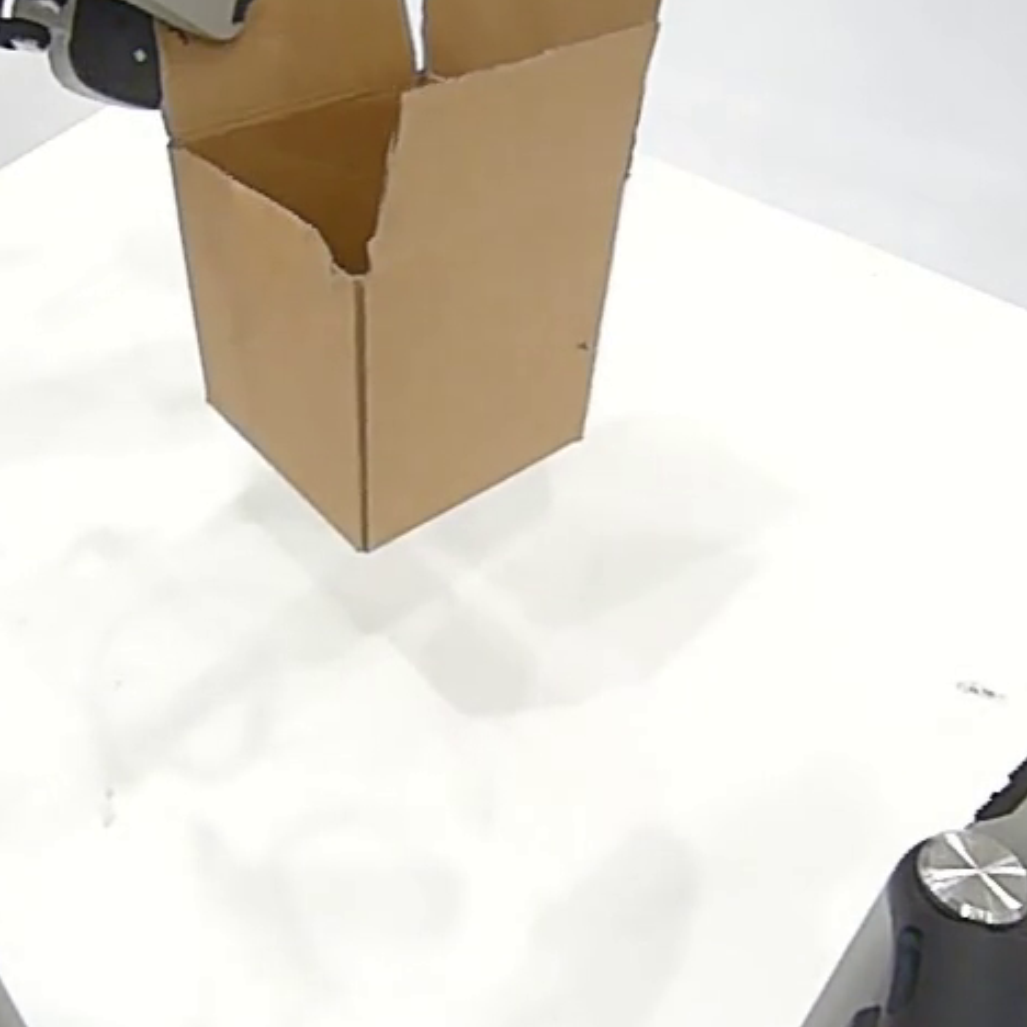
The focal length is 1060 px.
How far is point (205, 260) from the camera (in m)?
0.291
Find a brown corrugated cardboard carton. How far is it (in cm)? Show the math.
Pixel: (393, 235)
Edges: (168, 44), (632, 138)
Size in pixels = √((632 - 168)² + (138 - 44)²) = 473 px
Actual size ≈ 11.5 cm
Depth = focal length · actual size / size in pixels = 1060 · 11.5 / 473 = 25.8 cm
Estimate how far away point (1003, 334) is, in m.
0.376
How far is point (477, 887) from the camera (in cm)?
29.7
